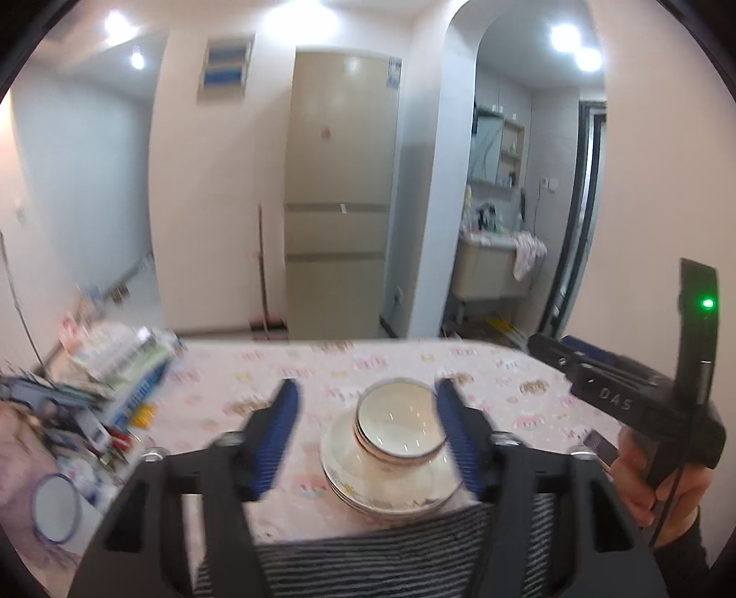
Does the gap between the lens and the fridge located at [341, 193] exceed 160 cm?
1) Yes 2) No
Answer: 2
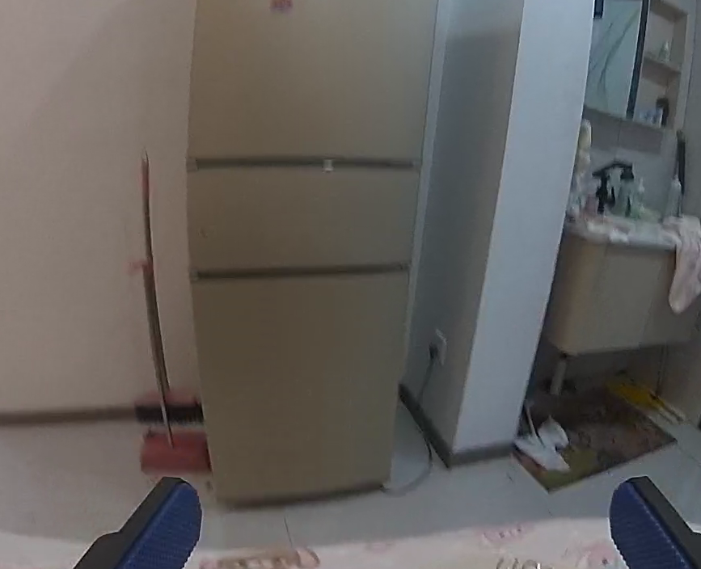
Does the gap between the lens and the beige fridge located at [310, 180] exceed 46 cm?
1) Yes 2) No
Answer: 1
